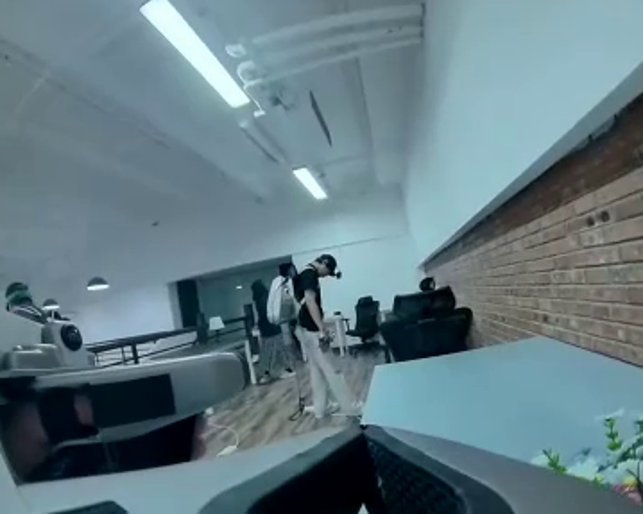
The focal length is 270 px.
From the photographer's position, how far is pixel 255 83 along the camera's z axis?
187.0 cm

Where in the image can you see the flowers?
(617,464)

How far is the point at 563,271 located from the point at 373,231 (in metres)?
4.34

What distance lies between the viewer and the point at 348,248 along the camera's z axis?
5160 millimetres

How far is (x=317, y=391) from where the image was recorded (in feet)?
7.65

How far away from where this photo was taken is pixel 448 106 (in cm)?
137.6

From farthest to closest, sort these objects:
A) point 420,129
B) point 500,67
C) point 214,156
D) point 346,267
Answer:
point 346,267
point 214,156
point 420,129
point 500,67

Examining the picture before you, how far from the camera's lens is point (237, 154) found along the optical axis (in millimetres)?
3928

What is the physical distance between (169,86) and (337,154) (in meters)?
2.23

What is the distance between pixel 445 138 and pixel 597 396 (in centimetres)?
164.2

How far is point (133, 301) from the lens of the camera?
15.556 feet

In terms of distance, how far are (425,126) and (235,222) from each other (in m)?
4.24

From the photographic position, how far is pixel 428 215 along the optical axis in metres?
2.69

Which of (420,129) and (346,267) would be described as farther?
(346,267)

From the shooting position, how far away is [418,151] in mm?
2588

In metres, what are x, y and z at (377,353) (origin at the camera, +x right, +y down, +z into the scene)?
(0.917, 1.643, 4.297)

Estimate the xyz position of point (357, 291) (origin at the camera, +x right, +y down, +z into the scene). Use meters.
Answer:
(0.670, 0.643, 5.039)
